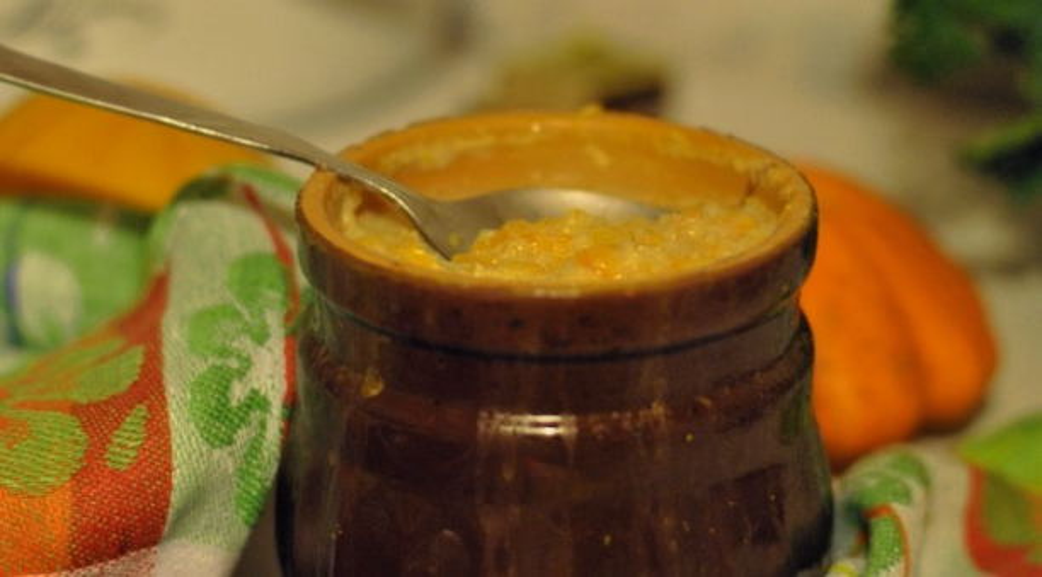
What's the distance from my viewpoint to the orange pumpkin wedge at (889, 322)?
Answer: 51.4 centimeters
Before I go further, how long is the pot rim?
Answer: 9.3 centimeters
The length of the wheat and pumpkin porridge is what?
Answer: 7.9 centimeters
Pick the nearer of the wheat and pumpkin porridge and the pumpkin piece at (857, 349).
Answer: The wheat and pumpkin porridge
